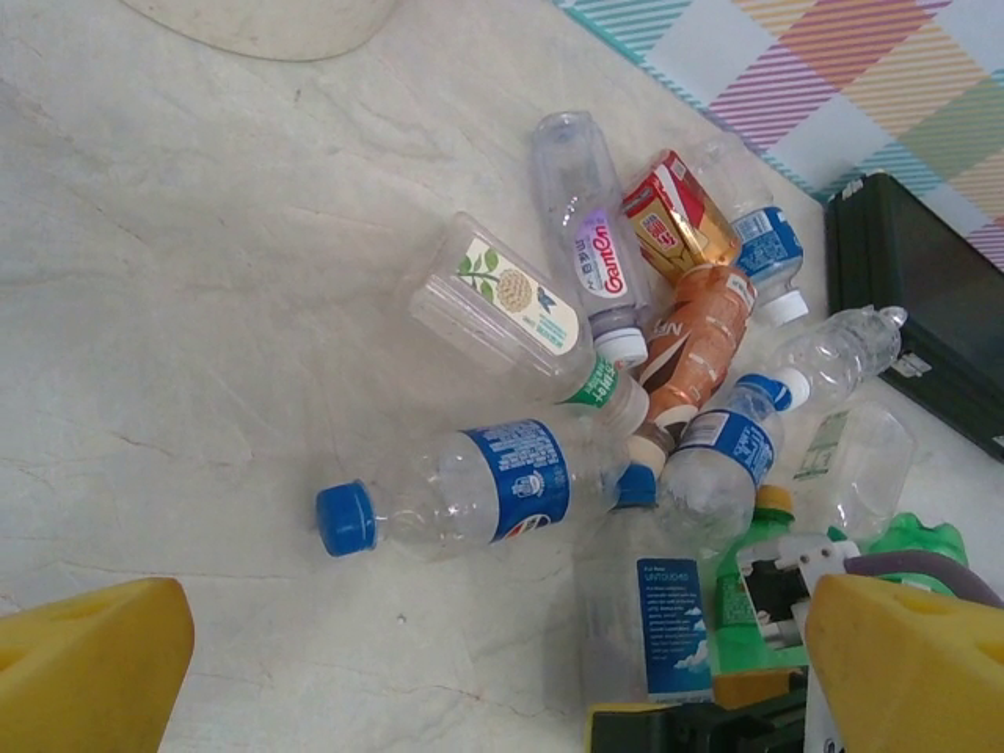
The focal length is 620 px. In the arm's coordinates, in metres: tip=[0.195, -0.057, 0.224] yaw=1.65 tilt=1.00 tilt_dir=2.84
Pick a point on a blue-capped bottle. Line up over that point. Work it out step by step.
Blue-capped bottle: pixel (471, 487)
Where the gripper would land: (242, 650)
Gap right in the image ≈ 0.078 m
Gap up in the image ≈ 0.067 m
Image right, in the arm's axes = (cos(yaw), sin(yaw)) = (cos(1.65), sin(1.65)) = (-0.079, 0.997)
Image up, in the arm's axes = (-sin(yaw), cos(yaw)) = (-0.997, -0.079)
Move = gap right × image right + gap up × image up = 0.078 × (-0.079, 0.997) + 0.067 × (-0.997, -0.079) = (-0.073, 0.072) m
New position = tip + move = (0.195, -0.057) + (-0.073, 0.072) = (0.122, 0.015) m
Length of the move = √((-0.073)² + 0.072²) = 0.103 m
Already lined up (within 0.02 m)? 0.103 ≥ 0.02, so no
